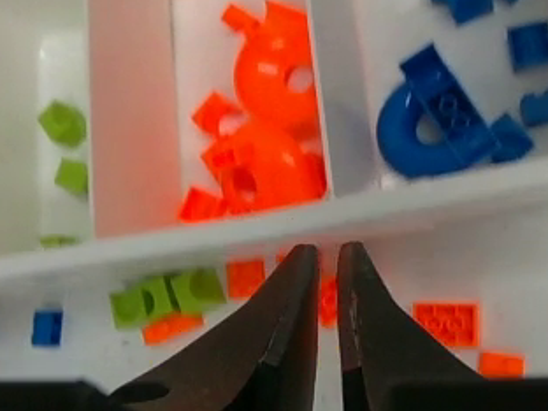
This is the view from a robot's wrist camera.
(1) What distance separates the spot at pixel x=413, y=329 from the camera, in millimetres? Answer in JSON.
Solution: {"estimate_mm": 97}
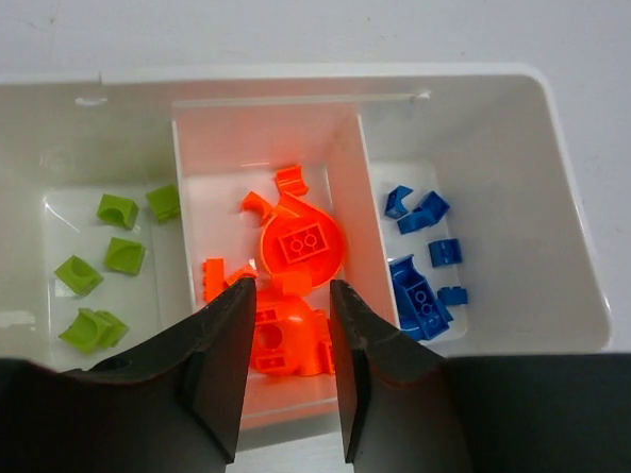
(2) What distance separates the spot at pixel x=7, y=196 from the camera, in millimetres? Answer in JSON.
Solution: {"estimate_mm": 194}
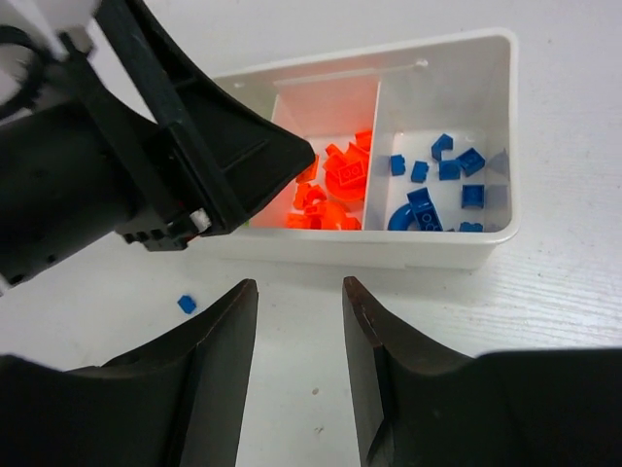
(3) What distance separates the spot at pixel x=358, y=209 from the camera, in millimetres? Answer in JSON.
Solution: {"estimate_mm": 324}
